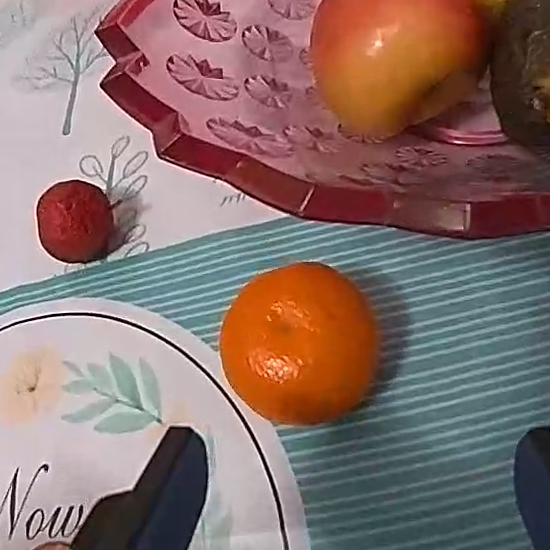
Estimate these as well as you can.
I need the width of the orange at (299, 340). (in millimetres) My estimate is 44 mm.
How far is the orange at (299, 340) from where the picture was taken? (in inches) Its depth is about 6.3 in.
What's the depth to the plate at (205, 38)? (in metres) Roughly 0.226 m.
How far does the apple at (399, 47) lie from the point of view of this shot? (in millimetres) That's 185 mm.
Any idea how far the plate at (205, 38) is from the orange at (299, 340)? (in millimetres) Around 138 mm, point to point.
